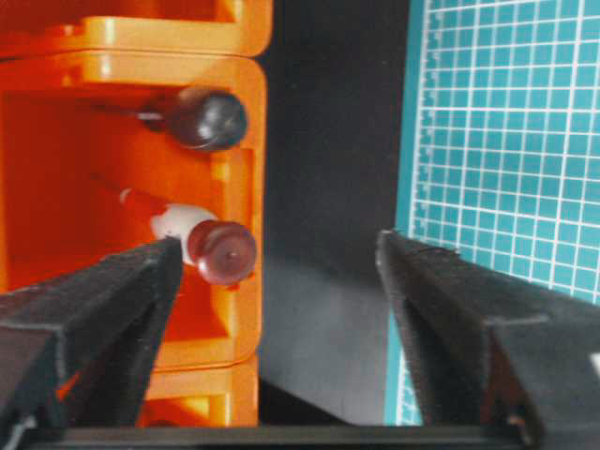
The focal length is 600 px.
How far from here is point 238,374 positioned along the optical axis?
21.1cm

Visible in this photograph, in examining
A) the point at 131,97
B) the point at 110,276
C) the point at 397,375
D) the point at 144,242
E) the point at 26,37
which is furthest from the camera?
the point at 397,375

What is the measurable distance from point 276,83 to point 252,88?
0.216m

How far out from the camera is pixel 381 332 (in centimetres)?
36.4

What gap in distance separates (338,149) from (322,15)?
0.277 feet

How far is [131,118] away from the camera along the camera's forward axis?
0.299 m

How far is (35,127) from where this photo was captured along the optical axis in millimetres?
314

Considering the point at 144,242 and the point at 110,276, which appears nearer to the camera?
the point at 110,276

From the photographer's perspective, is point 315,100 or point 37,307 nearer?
point 37,307

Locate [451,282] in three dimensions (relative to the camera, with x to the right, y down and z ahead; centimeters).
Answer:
(2.8, 1.1, 10.3)

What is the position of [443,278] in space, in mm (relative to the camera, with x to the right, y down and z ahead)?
(28, 10, 106)

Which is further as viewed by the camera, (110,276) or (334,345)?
(334,345)

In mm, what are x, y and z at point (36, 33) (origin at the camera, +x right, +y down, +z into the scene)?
(-91, -68, 213)

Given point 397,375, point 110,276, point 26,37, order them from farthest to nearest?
point 397,375 → point 26,37 → point 110,276

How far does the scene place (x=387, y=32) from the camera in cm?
34.1

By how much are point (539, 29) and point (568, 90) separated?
0.106ft

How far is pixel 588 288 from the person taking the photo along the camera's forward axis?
0.886 feet

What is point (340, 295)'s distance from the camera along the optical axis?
0.384 meters

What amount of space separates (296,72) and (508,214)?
17.2cm

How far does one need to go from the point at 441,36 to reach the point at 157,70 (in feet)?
0.599

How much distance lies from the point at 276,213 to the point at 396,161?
10.7 centimetres

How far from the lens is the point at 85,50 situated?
188 mm

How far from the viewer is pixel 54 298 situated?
9.7 cm
